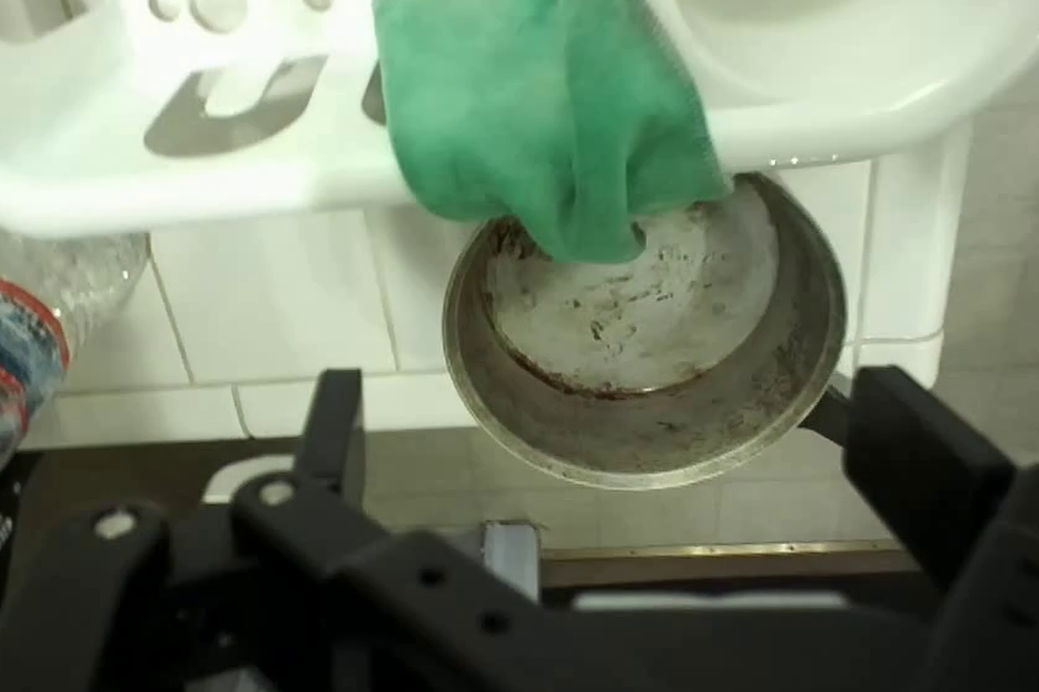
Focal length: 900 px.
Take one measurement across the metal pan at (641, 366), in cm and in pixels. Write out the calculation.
Real size ≈ 15.8 cm
Edge pixels: (453, 377), (844, 306)
Size in the image = √((844 - 453)² + (377 - 306)²) = 397 px
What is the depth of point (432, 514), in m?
1.619
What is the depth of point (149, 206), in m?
0.291
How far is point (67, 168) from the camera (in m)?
0.301
